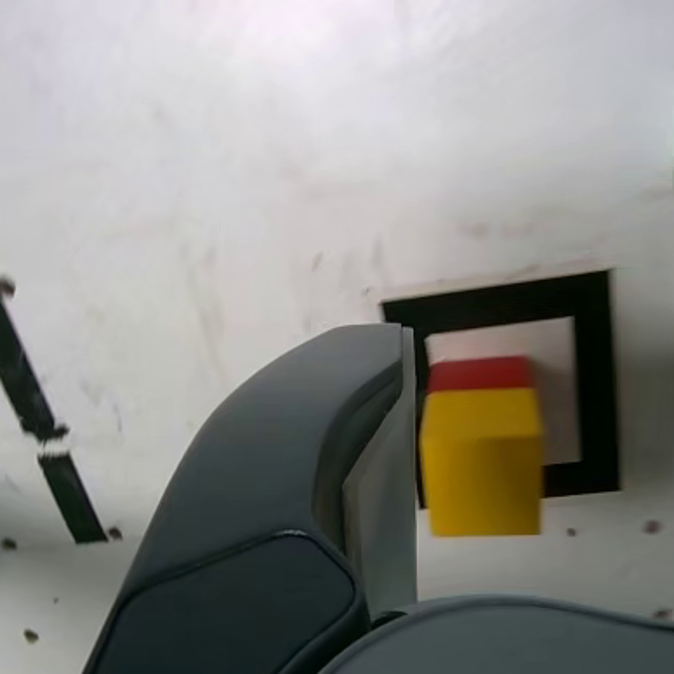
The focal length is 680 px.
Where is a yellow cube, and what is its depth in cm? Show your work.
Pixel: (482, 442)
Edge pixels: (480, 389), (483, 535)
Size in the image = sqrt((483 - 480)^2 + (535 - 389)^2) = 146 px
Physical size: about 5.6 cm
Depth = focal length * physical size / size in the image = 680 * 5.6 / 146 = 26.1 cm
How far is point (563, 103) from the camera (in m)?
0.250
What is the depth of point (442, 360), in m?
0.299
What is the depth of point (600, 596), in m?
0.345
